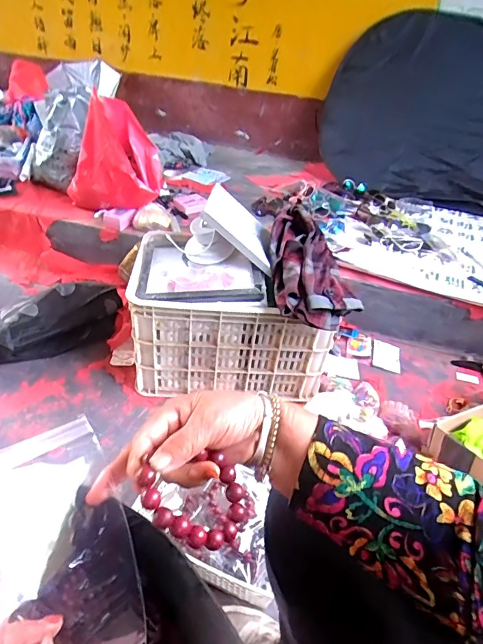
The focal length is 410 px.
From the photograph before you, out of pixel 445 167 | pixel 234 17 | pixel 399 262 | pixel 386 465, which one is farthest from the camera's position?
pixel 234 17

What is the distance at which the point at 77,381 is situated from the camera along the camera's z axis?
3.650 feet

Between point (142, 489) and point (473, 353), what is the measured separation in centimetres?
132.3

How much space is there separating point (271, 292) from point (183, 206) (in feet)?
2.748

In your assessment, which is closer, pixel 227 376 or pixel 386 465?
pixel 386 465

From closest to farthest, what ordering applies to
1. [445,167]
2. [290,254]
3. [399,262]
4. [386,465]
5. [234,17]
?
[386,465], [290,254], [399,262], [445,167], [234,17]

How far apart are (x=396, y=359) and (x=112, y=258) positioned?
106.2 centimetres

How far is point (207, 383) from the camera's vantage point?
3.528ft

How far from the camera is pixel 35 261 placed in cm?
152.9

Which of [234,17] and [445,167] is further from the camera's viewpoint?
[234,17]

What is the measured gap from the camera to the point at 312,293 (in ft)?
2.878

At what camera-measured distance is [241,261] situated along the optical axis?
101.4 centimetres

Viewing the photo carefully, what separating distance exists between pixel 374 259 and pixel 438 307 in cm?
26.2

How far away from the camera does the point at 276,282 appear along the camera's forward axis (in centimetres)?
94.6

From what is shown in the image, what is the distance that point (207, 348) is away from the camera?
99.2 cm

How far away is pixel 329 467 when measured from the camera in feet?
1.087

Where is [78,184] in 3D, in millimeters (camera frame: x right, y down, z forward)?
(-601, -506, 1498)

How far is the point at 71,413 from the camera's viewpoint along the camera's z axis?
1.024 metres

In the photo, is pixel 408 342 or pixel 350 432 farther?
pixel 408 342

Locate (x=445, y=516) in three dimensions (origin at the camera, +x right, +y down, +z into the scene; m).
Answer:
(0.157, 0.150, 0.314)

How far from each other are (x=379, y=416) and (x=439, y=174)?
140.6 centimetres

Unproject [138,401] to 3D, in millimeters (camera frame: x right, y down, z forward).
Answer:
(-263, 204, 1044)

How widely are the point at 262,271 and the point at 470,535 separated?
734 millimetres
